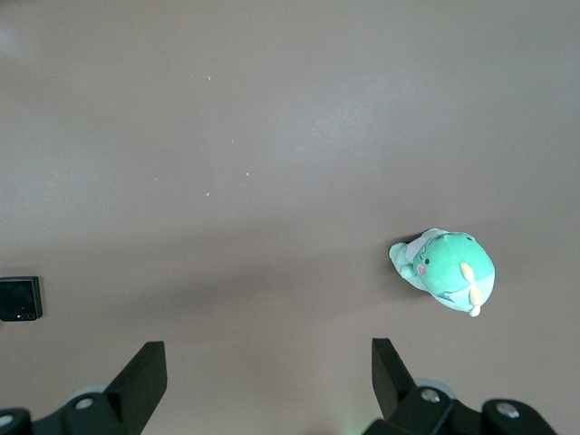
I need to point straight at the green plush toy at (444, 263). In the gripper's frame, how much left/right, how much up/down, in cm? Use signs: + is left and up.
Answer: (-22.4, -3.8)
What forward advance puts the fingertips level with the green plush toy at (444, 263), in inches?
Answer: 12.3
